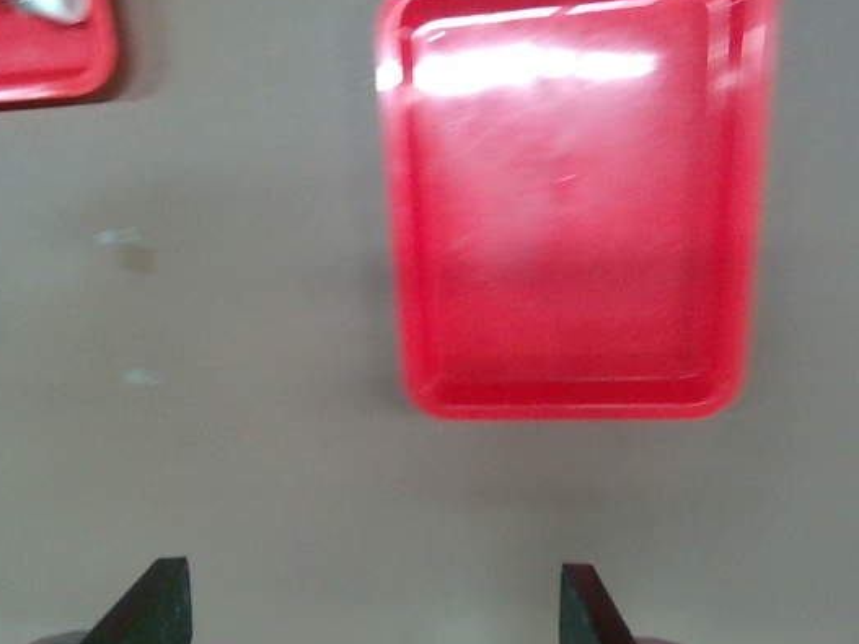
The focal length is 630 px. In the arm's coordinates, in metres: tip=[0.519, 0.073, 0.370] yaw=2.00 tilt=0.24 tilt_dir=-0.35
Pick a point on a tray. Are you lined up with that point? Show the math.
Tray: pixel (566, 198)
Going straight down, the gripper lands at: (480, 293)
Gap right in the picture ~ 0.065 m
Gap up in the picture ~ 0.076 m
Picture right, in the arm's axes = (cos(yaw), sin(yaw)) = (cos(2.00), sin(2.00)) = (-0.416, 0.909)
Picture up, in the arm's axes = (-sin(yaw), cos(yaw)) = (-0.909, -0.416)
Move = gap right * picture right + gap up * picture up = 0.065 * (-0.416, 0.909) + 0.076 * (-0.909, -0.416) = (-0.096, 0.027) m
New position = tip + move = (0.519, 0.073) + (-0.096, 0.027) = (0.423, 0.100) m
Distance to move = sqrt((-0.096)**2 + 0.027**2) = 0.100 m
Lined up (within 0.02 m)? 0.100 >= 0.02, so no
